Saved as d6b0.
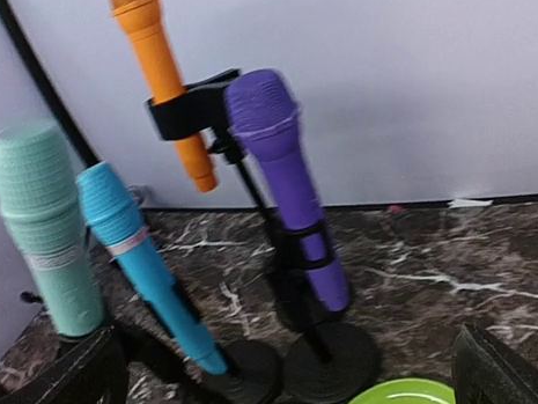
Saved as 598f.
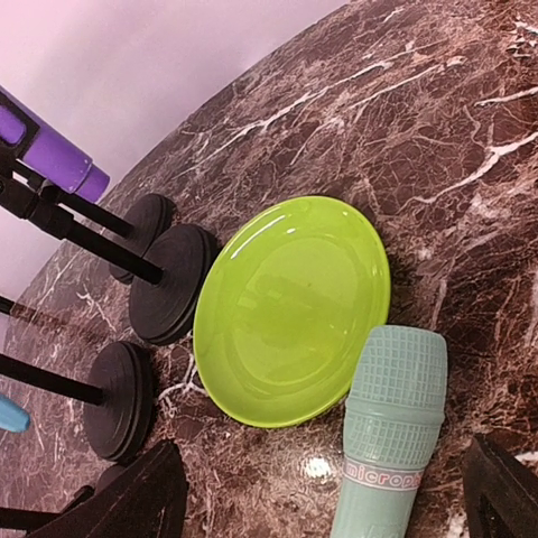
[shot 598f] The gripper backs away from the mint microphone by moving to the left.
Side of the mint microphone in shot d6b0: left.
